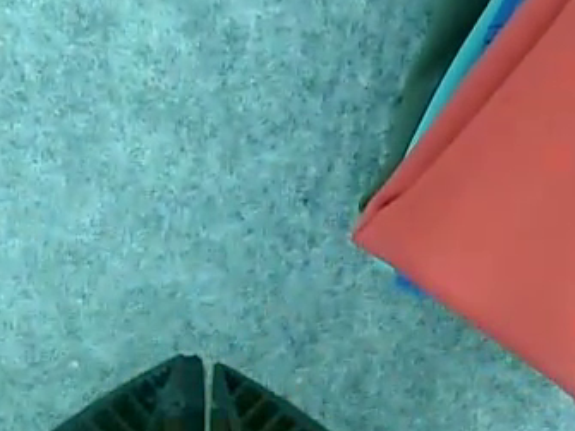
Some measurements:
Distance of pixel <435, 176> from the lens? Around 0.172 metres
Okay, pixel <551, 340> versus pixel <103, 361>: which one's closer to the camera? Pixel <551, 340>
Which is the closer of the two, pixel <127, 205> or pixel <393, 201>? Pixel <393, 201>
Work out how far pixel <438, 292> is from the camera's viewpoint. Around 0.179 metres
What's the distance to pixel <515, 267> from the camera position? Around 0.176 metres
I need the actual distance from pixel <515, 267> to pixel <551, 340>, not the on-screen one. Around 0.021 metres
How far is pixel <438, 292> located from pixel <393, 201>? Around 0.024 metres
